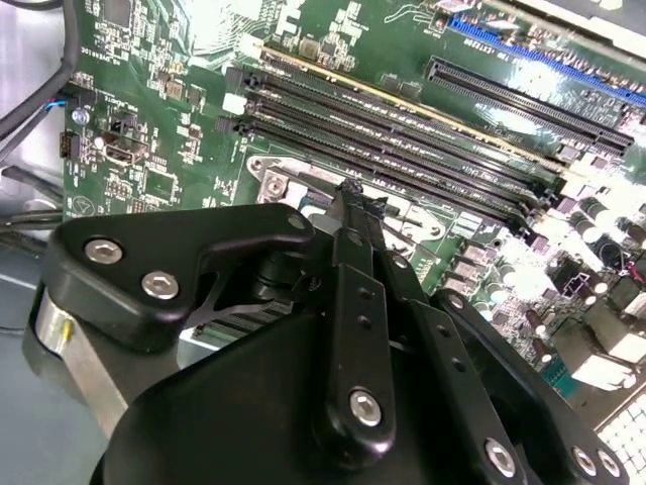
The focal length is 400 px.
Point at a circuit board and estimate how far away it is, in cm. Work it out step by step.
Location: (497, 126)
Edge pixels: (81, 37), (639, 236)
Size in pixels = sqrt((639 - 81)^2 + (236 - 37)^2) = 592 px
Physical size: about 27.0 cm
Depth = focal length * physical size / size in pixels = 400 * 27.0 / 592 = 18.2 cm
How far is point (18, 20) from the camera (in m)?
0.187
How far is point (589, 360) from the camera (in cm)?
19.4
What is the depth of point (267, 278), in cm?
10.8
